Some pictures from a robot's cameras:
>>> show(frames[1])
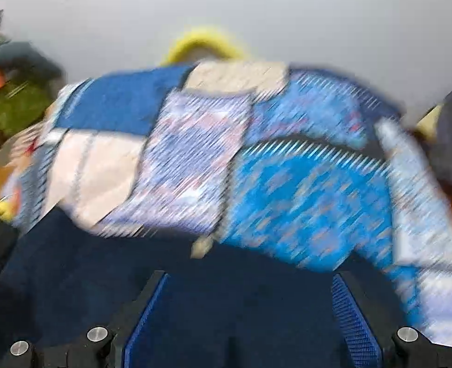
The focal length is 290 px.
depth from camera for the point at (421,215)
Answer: 33.7 cm
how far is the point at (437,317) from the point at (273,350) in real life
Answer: 22.1 cm
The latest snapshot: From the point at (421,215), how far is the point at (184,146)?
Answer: 39.2 cm
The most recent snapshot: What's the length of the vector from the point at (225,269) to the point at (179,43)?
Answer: 120.9 cm
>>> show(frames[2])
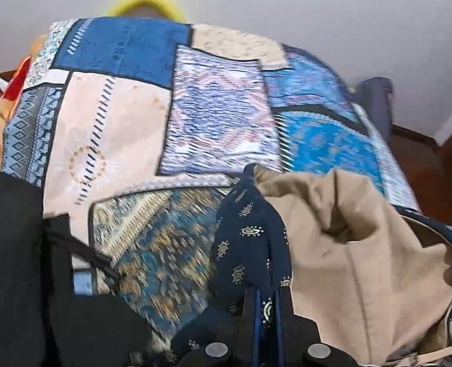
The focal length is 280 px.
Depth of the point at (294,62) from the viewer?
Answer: 55.4 cm
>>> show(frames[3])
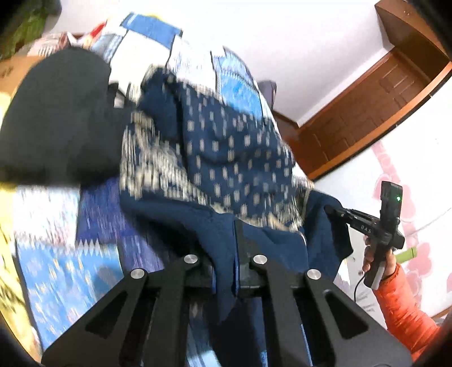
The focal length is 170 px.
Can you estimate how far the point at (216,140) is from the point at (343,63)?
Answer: 212.1 cm
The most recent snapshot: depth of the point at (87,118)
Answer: 16.0 cm
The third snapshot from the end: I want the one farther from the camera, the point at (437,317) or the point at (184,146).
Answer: the point at (184,146)
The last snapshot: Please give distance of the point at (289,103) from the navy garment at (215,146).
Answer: 197.4 cm
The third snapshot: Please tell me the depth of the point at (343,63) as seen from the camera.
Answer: 127.1 cm
